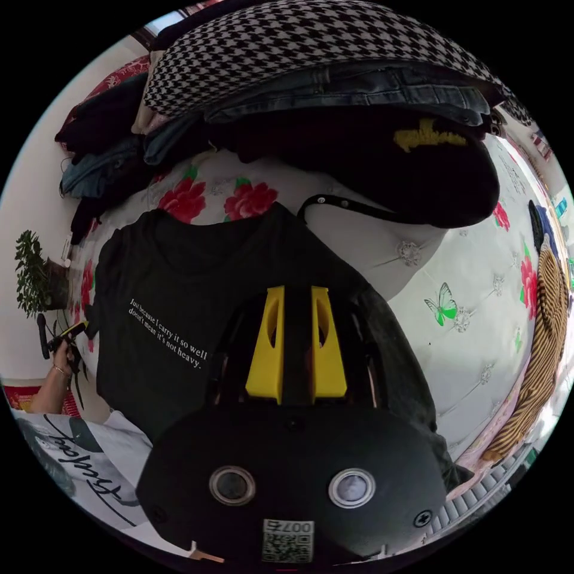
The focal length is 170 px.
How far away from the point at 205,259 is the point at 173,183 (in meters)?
0.25

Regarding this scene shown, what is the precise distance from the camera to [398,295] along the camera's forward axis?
0.570 feet

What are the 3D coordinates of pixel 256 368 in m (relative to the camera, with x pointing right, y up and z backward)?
(-0.013, -0.033, -0.067)

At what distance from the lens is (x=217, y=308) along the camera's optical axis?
20.7 centimetres

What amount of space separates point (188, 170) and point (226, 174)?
12.6 cm

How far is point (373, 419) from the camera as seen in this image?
4.2cm

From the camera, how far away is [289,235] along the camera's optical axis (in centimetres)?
19.8

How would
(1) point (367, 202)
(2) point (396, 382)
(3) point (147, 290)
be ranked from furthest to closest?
(3) point (147, 290) → (1) point (367, 202) → (2) point (396, 382)

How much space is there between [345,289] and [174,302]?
241mm

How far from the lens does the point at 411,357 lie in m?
0.15

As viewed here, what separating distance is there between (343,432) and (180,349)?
0.24 metres

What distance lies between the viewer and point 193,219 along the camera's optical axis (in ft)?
0.81

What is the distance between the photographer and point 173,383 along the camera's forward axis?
0.671 ft

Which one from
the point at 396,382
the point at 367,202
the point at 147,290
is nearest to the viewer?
the point at 396,382

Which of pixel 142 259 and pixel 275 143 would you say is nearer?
pixel 275 143

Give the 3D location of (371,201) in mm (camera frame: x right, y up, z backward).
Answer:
(114, 122, -192)

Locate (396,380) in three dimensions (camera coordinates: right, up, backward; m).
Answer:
(0.127, -0.103, -0.154)

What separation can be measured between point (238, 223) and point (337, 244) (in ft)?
0.46

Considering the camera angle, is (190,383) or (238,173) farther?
(238,173)

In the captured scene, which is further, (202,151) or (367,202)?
(202,151)

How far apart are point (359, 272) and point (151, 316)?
31.9 cm

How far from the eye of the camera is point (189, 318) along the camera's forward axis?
0.698 ft

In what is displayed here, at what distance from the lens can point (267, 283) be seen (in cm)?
19.7
